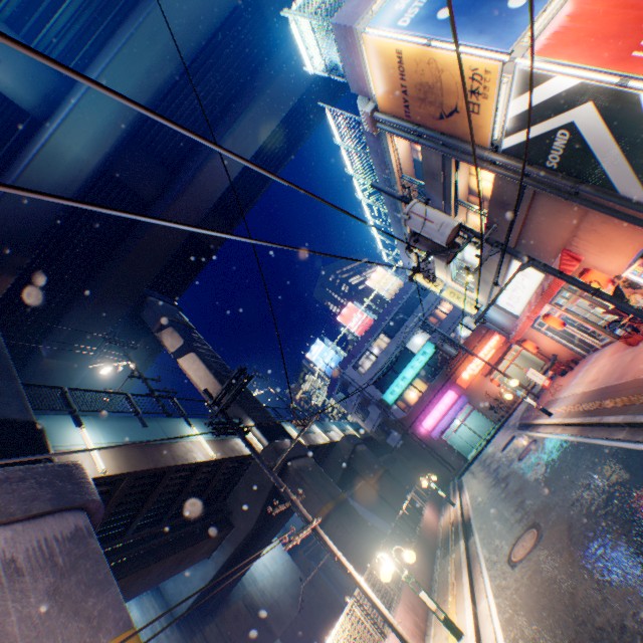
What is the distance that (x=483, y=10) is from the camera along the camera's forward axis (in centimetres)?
802

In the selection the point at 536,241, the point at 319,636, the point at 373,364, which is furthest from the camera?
the point at 373,364

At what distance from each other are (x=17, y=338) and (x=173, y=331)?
374 inches

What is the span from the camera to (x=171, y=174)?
2167 cm

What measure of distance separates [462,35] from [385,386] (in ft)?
101

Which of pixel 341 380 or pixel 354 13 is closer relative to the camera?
pixel 354 13

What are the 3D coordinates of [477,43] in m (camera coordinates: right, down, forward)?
(3.79, -6.75, 7.81)

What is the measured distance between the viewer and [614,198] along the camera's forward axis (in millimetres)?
8227

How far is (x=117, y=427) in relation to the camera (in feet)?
38.0

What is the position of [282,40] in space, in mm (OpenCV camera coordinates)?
(-2622, -19038, 21797)

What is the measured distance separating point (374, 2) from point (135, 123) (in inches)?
563

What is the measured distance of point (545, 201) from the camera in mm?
10641

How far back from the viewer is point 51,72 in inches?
603

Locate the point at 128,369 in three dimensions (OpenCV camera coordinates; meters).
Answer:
(-15.39, 3.80, 25.58)

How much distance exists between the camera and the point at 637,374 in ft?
31.7

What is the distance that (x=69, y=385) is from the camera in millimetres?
24250

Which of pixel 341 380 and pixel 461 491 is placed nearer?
pixel 461 491

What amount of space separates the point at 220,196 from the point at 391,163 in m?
14.3

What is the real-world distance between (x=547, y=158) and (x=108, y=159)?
20.5m

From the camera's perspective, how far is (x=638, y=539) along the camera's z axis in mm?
5383

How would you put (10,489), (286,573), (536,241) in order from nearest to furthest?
(10,489) → (536,241) → (286,573)

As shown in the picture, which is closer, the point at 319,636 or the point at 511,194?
the point at 511,194

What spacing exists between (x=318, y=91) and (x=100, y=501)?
30.0 meters
